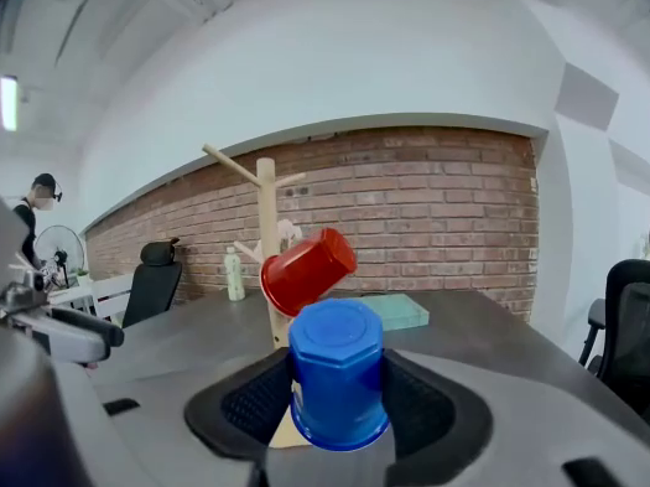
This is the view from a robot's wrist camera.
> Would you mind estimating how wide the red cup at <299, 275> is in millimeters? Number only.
50
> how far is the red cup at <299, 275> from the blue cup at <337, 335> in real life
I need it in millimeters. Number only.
76
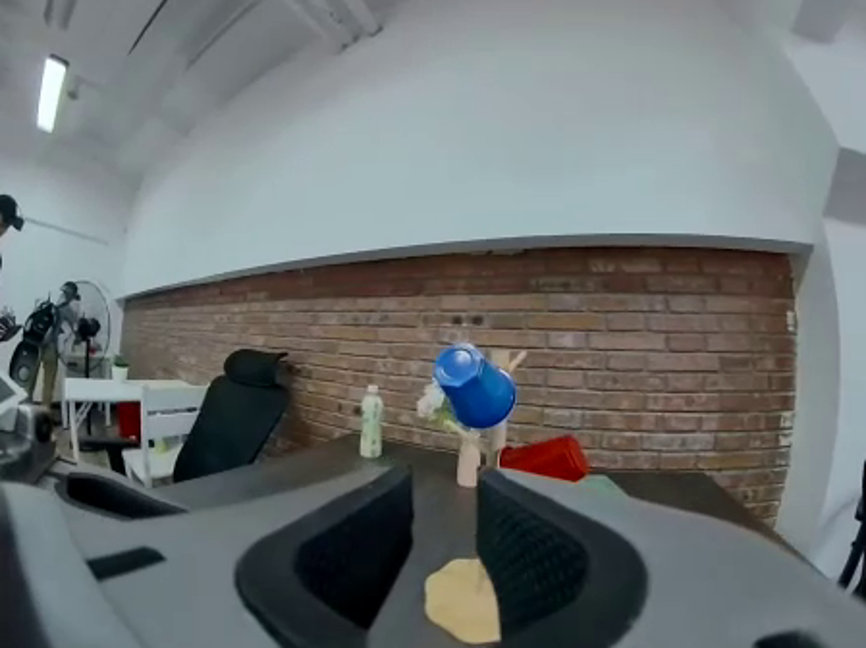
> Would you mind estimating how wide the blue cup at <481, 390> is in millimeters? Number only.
54
